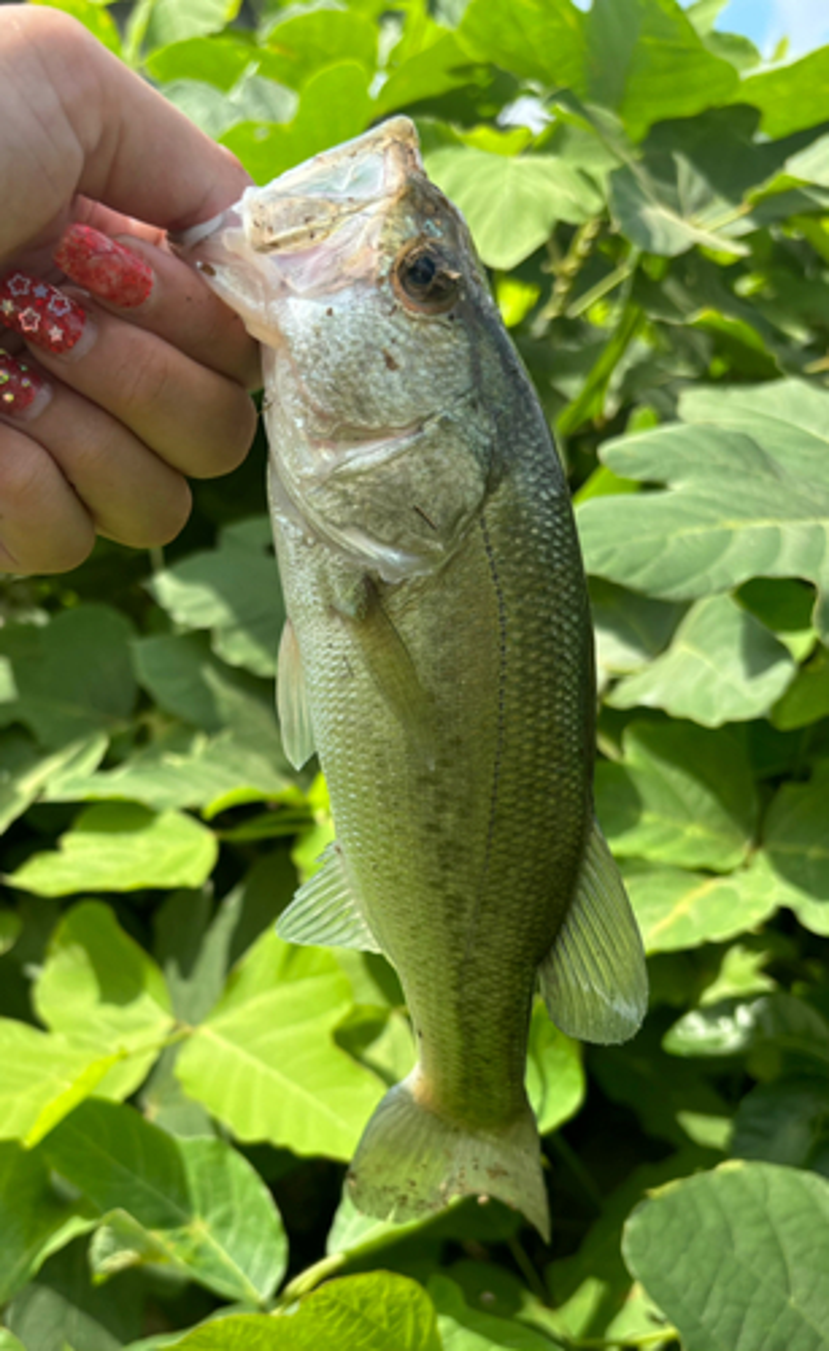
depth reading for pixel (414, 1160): 39.5 cm
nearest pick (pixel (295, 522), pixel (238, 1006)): Pixel (295, 522)
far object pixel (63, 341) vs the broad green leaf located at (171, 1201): The broad green leaf located at (171, 1201)
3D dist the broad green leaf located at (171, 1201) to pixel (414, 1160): 10.0 cm
